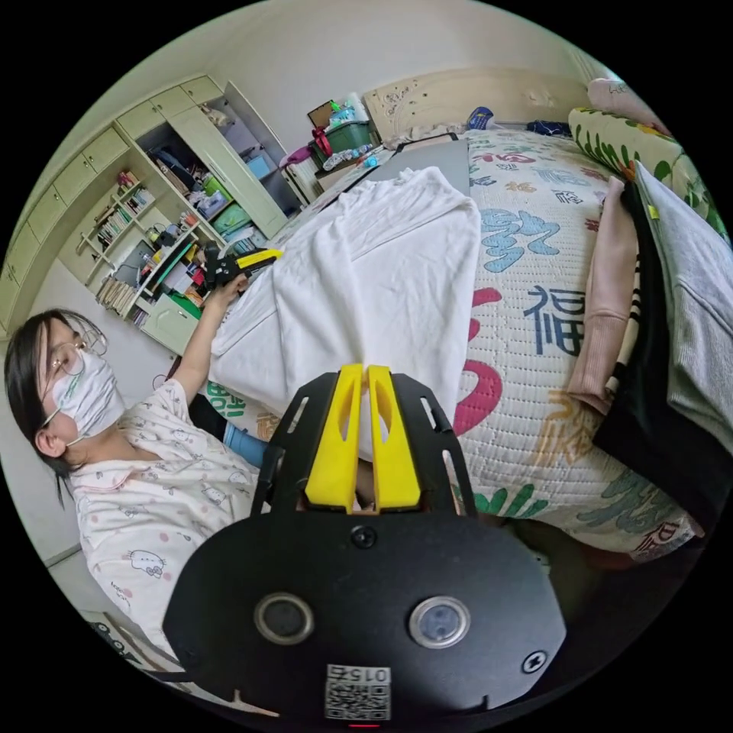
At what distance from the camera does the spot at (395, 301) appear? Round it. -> The depth is 28 cm.
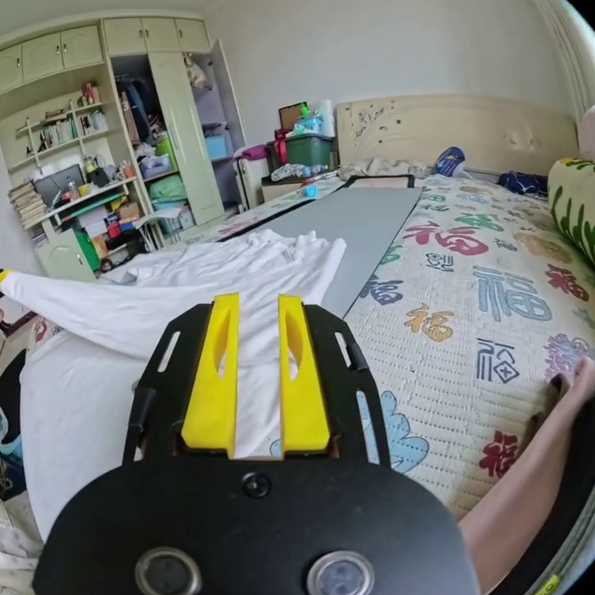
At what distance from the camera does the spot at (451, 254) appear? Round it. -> The depth is 53 cm.
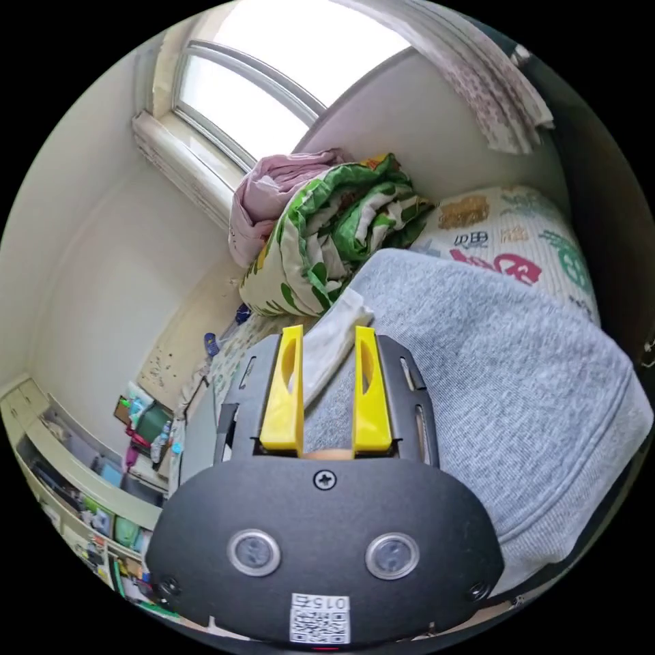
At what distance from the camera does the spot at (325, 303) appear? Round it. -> The depth is 49 cm.
